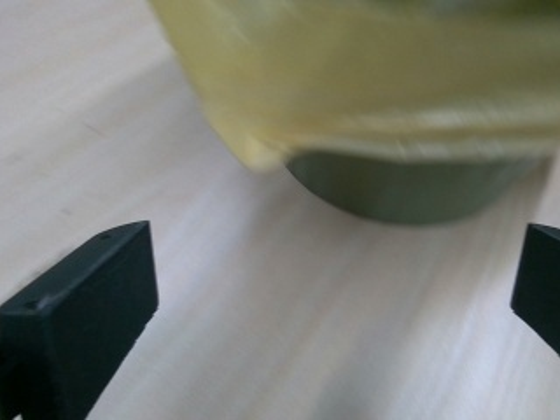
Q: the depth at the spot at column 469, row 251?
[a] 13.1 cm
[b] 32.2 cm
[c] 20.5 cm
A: [c]
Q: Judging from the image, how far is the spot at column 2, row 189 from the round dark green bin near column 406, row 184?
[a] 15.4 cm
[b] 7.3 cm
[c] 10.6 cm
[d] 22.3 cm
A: [d]
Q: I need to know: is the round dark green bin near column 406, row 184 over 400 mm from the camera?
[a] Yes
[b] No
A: [b]
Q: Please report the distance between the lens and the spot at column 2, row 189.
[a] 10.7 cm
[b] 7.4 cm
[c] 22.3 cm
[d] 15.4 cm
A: [c]
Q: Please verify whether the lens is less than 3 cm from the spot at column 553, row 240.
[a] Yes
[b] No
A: [b]
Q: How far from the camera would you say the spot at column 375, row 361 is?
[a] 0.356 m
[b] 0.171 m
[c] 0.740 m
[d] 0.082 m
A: [b]
